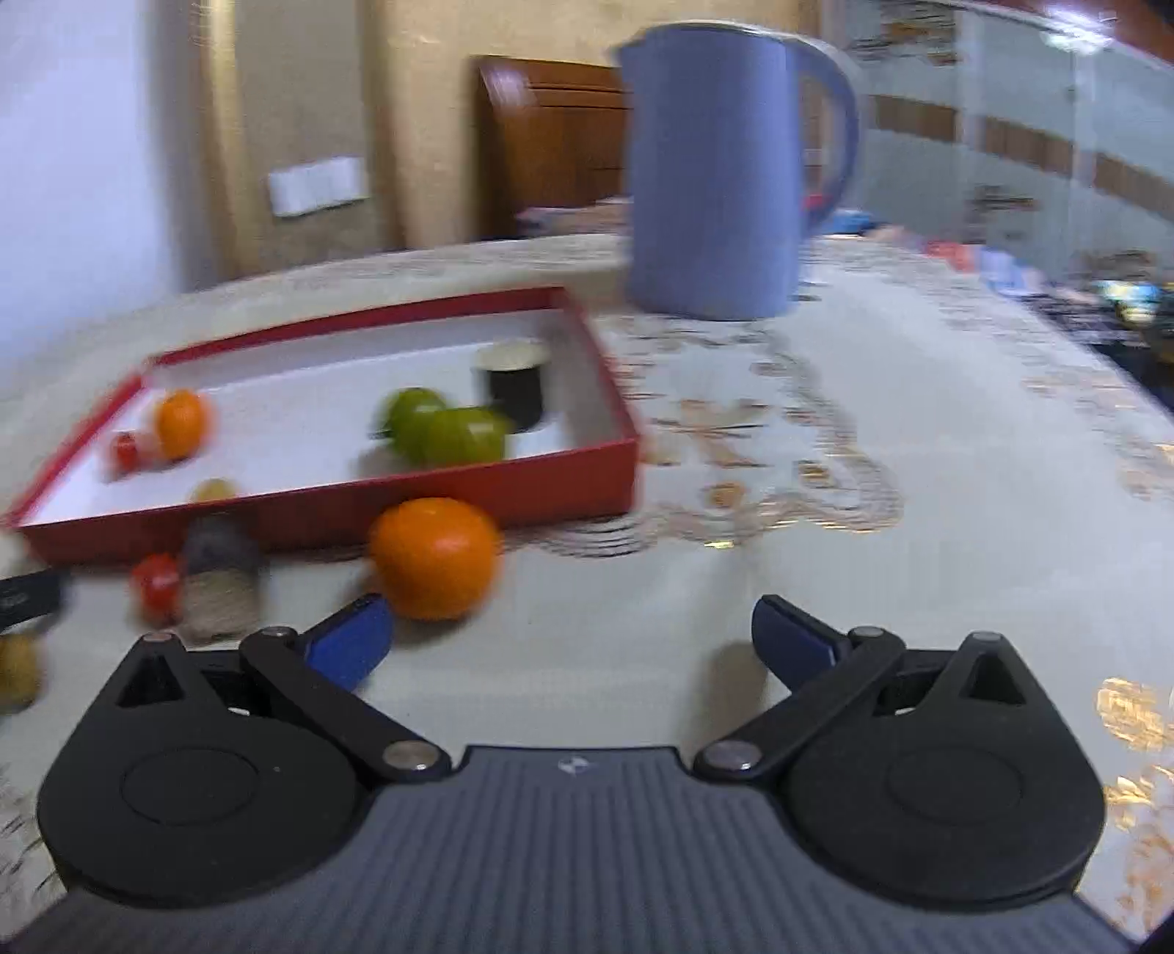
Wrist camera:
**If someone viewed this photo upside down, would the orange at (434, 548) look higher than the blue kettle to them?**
Yes.

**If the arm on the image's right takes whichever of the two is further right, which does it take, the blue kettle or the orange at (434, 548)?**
The blue kettle.

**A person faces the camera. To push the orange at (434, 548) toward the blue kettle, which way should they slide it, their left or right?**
Left.

